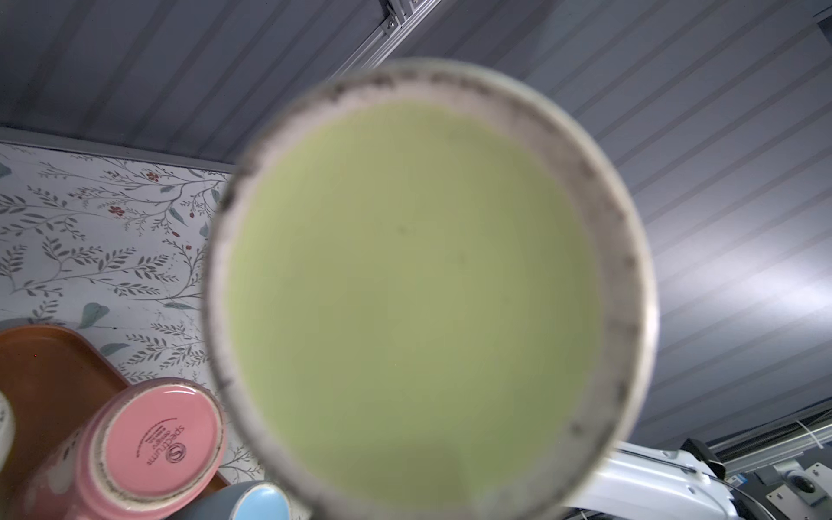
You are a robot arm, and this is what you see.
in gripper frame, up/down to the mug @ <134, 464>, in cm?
Down by 11cm
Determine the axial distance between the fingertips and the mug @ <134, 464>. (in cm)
5cm
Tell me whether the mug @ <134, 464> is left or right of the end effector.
Left
